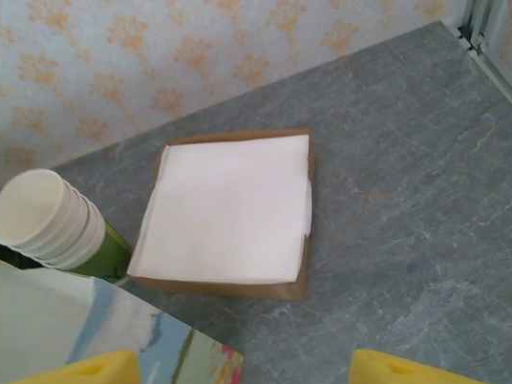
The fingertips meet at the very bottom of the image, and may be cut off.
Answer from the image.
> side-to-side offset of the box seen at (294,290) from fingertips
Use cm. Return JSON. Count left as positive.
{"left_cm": -5.6}
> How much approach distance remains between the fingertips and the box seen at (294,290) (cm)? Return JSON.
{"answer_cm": 26.3}
